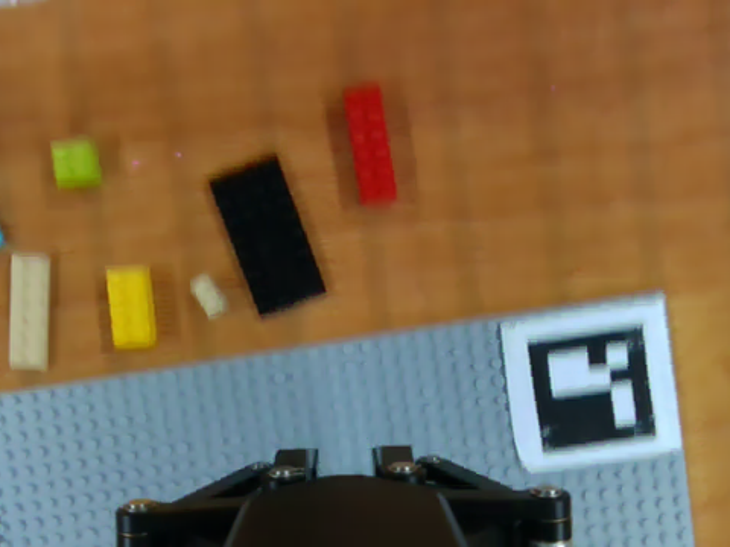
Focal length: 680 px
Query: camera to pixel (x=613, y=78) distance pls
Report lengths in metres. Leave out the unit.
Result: 0.326
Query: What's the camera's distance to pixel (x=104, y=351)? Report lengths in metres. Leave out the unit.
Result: 0.332
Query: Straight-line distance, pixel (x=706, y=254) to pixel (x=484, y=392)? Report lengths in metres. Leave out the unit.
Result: 0.121
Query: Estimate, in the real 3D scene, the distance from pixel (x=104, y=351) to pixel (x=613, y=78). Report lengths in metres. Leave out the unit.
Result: 0.275
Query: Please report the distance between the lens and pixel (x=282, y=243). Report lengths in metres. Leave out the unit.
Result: 0.328
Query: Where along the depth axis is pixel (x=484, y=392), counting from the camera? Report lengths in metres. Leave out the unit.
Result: 0.330
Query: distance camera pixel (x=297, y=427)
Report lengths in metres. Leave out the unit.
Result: 0.330
